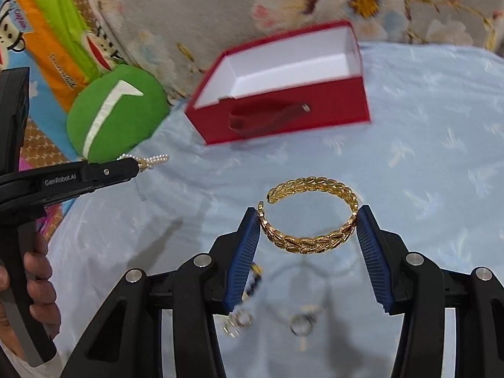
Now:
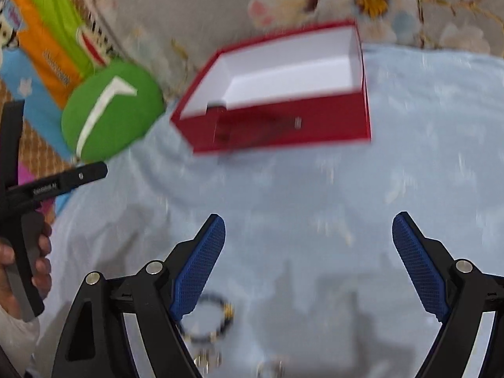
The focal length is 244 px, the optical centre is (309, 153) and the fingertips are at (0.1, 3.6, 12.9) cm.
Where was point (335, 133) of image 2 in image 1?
[339, 116]
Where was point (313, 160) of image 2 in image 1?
[321, 139]
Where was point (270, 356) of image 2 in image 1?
[302, 306]
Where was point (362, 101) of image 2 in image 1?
[361, 85]
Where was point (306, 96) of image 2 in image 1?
[312, 83]
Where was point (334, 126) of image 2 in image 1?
[337, 109]
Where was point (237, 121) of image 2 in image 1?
[249, 110]
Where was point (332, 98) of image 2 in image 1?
[336, 83]
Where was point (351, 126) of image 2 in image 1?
[352, 109]
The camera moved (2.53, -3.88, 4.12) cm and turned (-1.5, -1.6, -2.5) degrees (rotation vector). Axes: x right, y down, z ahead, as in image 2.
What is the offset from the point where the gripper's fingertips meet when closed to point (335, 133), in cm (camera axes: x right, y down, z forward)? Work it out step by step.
In image 1: (339, 116)
Lens distortion: small
Without the rotation = (339, 116) rotated by (1.5, 1.6, 2.5) degrees = (348, 111)
Parallax in y = 111 − 133 = -22 px
Pixels from centre = 111 − 153 = -42 px
Depth = (focal length × move down − pixels from centre × move ahead) ÷ parallax = (244 × (-3.88) − (-42) × 4.12) ÷ (-22) = (-946.72 − (-173.04)) ÷ (-22) = -773.68 ÷ (-22) = 35.2 cm
Right of the camera = (x − centre x) × depth ÷ focal length = (335 − 309) × 35.2 ÷ 244 = 3.8 cm
Down from the camera = (y − centre y) × depth ÷ focal length = (133 − 153) × 35.2 ÷ 244 = -2.9 cm
Offset = (right, down, depth) − fingertips = (3.8, -2.9, 35.2) − (0.1, 3.6, 12.9) = (3.7, -6.5, 22.3) cm
Would the fingertips close on that exact spot? no
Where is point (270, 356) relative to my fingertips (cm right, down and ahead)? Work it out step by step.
In image 1: (302, 306)
Lens distortion: too large to triangulate
Depth ≈ 15.1 cm
Right of the camera ≈ -3.3 cm
Down from the camera ≈ 17.2 cm
Offset = (right, down, depth) − fingertips = (-3.3, 17.2, 15.1) − (0.1, 3.6, 12.9) = (-3.4, 13.6, 2.2) cm
Would the fingertips close on that exact spot? no
